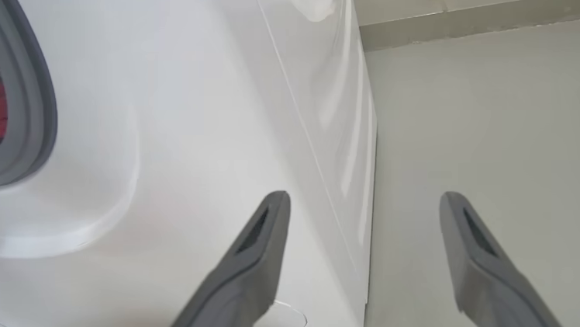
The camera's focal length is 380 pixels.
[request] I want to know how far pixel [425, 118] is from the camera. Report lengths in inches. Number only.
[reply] 26.7
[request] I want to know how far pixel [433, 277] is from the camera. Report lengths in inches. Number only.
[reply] 17.9
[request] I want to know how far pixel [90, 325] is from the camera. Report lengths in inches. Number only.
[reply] 19.9
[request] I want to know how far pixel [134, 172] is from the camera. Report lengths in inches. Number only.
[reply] 11.1
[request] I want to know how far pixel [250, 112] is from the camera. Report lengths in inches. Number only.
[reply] 8.8
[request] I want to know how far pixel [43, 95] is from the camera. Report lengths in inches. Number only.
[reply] 10.8
